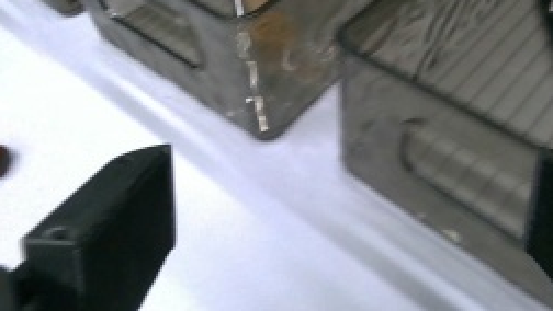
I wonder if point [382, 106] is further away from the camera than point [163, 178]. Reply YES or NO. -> YES
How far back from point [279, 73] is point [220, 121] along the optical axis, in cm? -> 3.8 centimeters behind.
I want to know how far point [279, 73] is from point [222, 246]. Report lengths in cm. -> Approximately 7.9 centimeters.
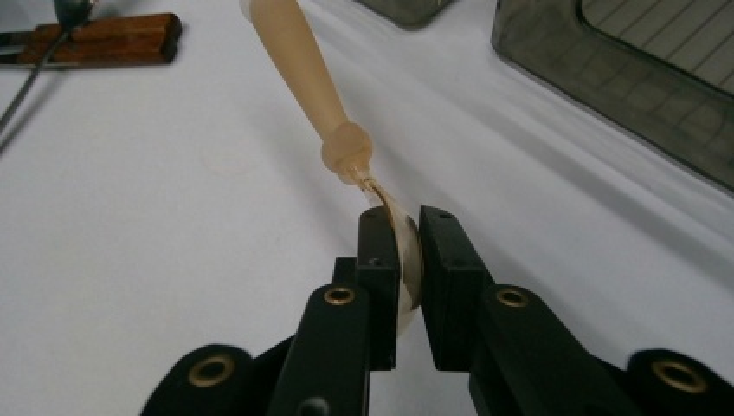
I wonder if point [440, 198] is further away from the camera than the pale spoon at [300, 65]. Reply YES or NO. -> YES
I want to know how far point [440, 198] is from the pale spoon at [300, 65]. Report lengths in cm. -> Approximately 6.8 centimeters.
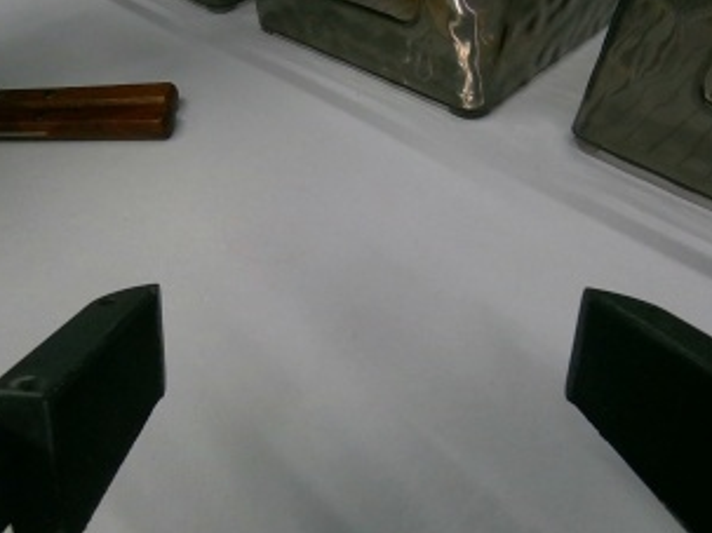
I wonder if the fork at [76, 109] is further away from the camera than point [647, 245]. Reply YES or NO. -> YES
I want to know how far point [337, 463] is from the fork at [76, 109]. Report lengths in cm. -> Approximately 19.7 centimeters.
